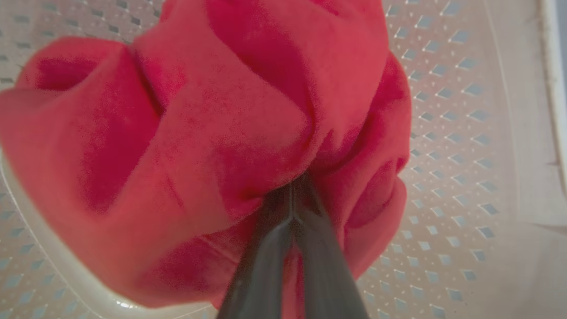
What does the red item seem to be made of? It seems to be made of soft, plush fabric.
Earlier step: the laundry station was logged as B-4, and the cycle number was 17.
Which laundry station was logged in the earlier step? Station B-4
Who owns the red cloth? Can't tell from the photo.
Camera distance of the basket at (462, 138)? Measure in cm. approximately 15.0 centimeters
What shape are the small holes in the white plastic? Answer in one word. Diamond
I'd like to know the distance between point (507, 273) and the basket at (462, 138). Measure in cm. approximately 7.9 centimeters
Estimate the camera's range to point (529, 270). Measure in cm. approximately 12.0 centimeters
